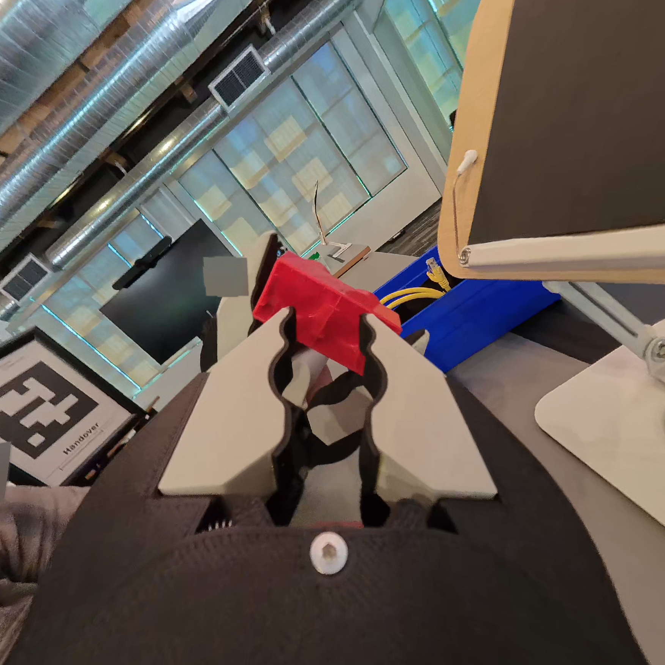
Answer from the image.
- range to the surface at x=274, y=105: 4.55 m
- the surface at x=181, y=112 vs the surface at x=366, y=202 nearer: the surface at x=181, y=112
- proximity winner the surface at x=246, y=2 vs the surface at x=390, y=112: the surface at x=246, y=2
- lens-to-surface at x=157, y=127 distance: 4.10 m
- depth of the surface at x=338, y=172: 4.90 m
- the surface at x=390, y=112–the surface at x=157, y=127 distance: 3.27 m
